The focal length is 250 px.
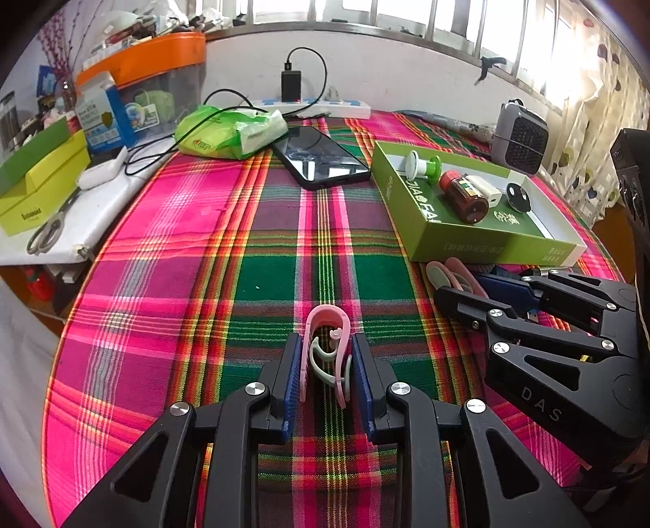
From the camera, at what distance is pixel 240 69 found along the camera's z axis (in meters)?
0.409

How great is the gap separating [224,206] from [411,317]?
0.575ft

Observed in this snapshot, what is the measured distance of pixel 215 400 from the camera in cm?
10.6

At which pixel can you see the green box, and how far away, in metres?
[479,244], 0.156 metres

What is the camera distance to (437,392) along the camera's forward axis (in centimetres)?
11.4

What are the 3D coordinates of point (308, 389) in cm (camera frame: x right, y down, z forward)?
(-0.8, 5.5, 11.4)

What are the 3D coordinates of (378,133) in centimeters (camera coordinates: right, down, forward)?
(8.7, -23.2, 35.3)

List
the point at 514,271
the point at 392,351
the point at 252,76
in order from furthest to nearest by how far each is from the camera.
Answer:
the point at 252,76, the point at 514,271, the point at 392,351

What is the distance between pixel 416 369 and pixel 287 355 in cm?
7.1

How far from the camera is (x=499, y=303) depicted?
0.103 meters

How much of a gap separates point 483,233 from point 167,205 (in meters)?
0.274

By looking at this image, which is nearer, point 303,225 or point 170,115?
point 303,225

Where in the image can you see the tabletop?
[260,228]

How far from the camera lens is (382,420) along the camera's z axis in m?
0.068

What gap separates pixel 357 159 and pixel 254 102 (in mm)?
314

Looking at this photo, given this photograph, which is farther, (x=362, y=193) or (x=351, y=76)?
(x=351, y=76)

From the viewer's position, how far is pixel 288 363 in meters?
0.094

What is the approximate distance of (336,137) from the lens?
0.314 meters

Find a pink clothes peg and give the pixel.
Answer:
(326, 353)

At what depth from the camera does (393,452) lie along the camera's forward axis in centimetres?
9.4
